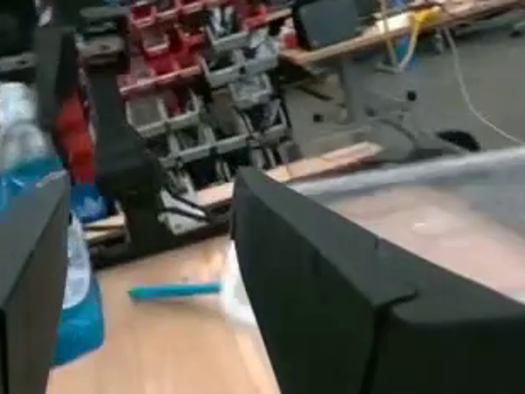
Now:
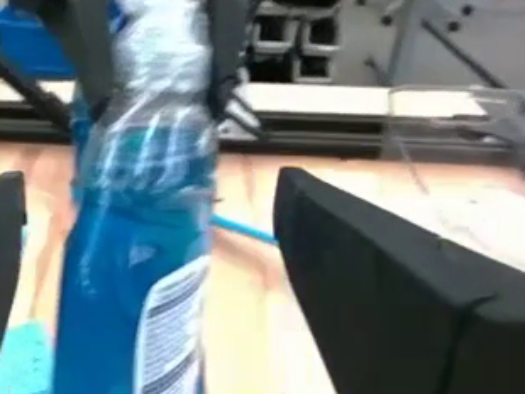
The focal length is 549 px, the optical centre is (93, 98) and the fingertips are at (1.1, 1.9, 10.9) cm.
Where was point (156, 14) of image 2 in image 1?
[3, 93]
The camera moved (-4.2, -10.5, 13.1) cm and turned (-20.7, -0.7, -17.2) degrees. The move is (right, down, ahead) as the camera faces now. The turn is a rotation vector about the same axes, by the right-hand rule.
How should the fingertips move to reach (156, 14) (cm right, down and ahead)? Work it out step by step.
Match in image 1: (3, 93)
Lens distortion: small
Without the rotation = (3, 93) rotated by (20.7, 0.7, 17.2) degrees = (40, -141)
Shift in y = -141 - 14 = -155 px
Pixels from centre = -141 - 98 = -239 px
Depth = (focal length * move down - pixels from centre * move ahead) / shift = (549 * (-10.5) - (-239) * 13.1) / (-155) = (-5764.5 - (-3130.9)) / (-155) = -2633.6 / (-155) = 17.0 cm
Right of the camera = (x - centre x) * depth / focal length = (156 - 93) * 17.0 / 549 = 2.0 cm
Down from the camera = (y - centre y) * depth / focal length = (14 - 98) * 17.0 / 549 = -2.6 cm
Offset = (right, down, depth) - fingertips = (2.0, -2.6, 17.0) - (1.1, 1.9, 10.9) = (0.9, -4.5, 6.1) cm
Between the fingers? no
